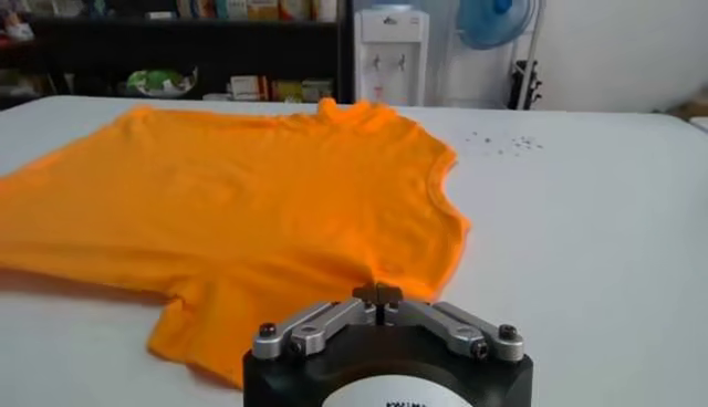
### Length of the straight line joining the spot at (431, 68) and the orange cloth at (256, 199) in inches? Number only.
63.8

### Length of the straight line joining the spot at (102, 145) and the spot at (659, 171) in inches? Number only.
29.3

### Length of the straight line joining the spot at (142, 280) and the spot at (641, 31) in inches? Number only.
86.5

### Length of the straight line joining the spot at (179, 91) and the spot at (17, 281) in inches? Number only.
69.8

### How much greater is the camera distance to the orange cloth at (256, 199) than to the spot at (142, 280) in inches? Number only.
4.3

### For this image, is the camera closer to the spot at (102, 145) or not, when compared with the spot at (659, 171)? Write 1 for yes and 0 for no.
0

